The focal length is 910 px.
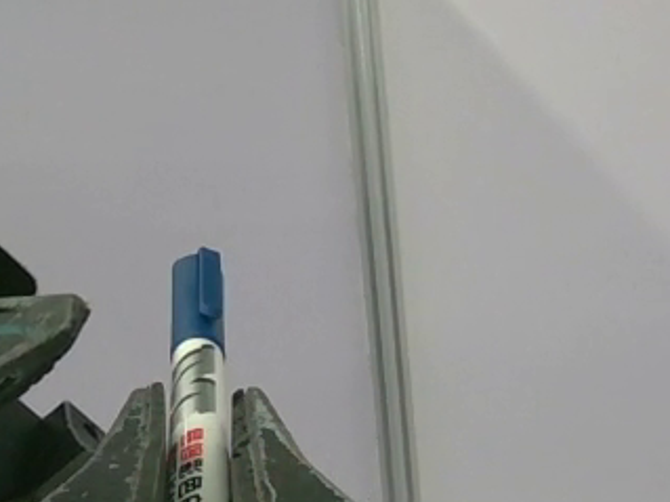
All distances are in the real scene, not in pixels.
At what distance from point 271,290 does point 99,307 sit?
19.2cm

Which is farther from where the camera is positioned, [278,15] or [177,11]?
[278,15]

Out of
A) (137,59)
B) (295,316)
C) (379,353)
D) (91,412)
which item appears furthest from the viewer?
(379,353)

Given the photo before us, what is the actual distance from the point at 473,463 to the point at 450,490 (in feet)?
0.15

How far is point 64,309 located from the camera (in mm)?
163

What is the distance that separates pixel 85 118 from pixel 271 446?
2.394 ft

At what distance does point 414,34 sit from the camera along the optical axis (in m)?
0.97

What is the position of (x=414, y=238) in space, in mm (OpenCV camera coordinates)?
(80, -12, 983)

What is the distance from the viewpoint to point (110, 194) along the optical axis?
80.6 cm

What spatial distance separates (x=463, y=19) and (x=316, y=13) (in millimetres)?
156

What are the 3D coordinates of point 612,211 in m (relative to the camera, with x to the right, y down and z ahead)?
(0.235, -0.033, 0.824)

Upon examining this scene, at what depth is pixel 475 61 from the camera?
0.92 m

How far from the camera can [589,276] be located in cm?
84.3

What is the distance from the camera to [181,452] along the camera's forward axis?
0.11 meters

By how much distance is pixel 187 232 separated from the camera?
856mm

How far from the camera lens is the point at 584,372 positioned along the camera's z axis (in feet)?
2.79

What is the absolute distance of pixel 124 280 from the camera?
2.648ft

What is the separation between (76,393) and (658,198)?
1.696 feet

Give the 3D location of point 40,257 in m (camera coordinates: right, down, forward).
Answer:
(-0.254, 0.005, 0.757)

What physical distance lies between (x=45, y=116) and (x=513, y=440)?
1.770 ft

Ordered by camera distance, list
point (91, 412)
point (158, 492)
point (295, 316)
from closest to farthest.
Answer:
point (158, 492), point (91, 412), point (295, 316)

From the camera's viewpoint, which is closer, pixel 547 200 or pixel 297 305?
pixel 547 200

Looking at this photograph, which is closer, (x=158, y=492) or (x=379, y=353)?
(x=158, y=492)
